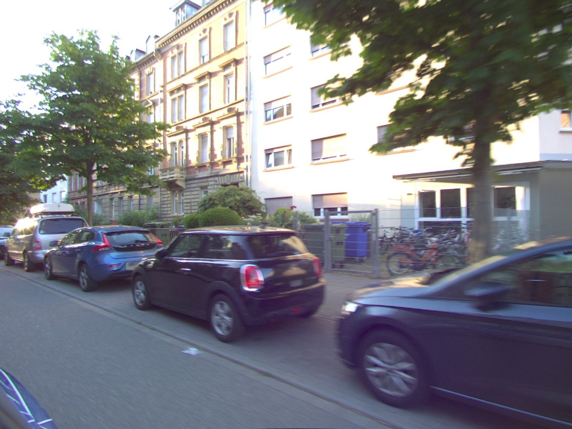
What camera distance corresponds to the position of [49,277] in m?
9.74

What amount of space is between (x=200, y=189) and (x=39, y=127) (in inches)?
580

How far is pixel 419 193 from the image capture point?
15.0 meters

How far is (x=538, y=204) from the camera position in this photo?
39.7 feet

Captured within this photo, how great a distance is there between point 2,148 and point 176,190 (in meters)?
12.2

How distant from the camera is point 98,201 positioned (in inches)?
1553

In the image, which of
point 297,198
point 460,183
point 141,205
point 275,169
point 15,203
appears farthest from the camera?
point 141,205

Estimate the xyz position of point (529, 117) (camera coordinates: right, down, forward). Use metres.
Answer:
(2.83, -1.10, 4.05)

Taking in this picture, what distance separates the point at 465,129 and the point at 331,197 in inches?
497

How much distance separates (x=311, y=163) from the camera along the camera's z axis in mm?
19230

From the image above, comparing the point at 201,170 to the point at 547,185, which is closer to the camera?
the point at 547,185

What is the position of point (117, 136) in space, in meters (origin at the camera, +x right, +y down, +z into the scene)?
(-5.98, -2.71, 12.86)

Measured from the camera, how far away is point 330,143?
18397mm

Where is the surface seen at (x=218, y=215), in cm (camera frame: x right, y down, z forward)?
(-255, 5, 1373)

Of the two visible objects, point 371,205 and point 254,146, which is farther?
point 254,146

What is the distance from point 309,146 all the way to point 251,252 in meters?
15.2

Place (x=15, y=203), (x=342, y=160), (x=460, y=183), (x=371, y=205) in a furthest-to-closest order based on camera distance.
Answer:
(x=15, y=203), (x=342, y=160), (x=371, y=205), (x=460, y=183)

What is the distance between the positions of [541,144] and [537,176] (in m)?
1.07

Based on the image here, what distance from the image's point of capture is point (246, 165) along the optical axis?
2271 centimetres

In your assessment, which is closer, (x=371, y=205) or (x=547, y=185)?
(x=547, y=185)

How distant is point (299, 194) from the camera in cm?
1969

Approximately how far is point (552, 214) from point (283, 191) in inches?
499

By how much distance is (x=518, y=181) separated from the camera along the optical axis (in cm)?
1248
